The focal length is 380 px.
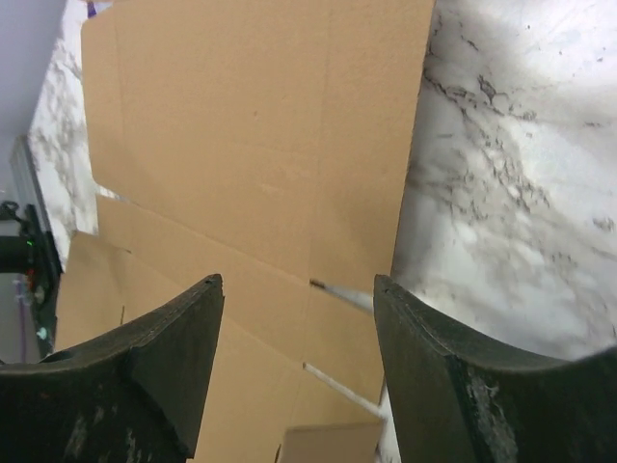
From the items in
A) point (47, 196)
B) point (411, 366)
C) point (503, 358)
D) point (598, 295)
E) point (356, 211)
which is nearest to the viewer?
point (503, 358)

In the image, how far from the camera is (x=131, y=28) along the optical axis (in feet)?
1.05

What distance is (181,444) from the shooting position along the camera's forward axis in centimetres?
10.1

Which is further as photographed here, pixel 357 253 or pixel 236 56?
pixel 236 56

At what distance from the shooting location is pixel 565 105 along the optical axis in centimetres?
16.4

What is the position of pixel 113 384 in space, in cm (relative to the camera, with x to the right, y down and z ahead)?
(-3.6, 2.7, 6.8)

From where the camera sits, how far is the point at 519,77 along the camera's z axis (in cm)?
17.6

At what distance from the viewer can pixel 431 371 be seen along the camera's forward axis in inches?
2.97

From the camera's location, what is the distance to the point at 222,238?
0.30m

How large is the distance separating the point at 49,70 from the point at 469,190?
75.6 cm

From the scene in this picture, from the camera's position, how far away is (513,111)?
177 millimetres

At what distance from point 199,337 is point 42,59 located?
81.2cm

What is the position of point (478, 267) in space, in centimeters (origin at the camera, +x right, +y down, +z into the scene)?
(8.2, 1.6, 18.4)

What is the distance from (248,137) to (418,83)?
0.405ft

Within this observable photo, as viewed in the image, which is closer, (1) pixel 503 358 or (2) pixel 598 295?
(1) pixel 503 358

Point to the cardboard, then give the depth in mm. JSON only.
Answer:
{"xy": [241, 124], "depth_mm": 253}

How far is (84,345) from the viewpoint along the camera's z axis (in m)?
0.08

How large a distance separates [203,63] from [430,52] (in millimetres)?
157
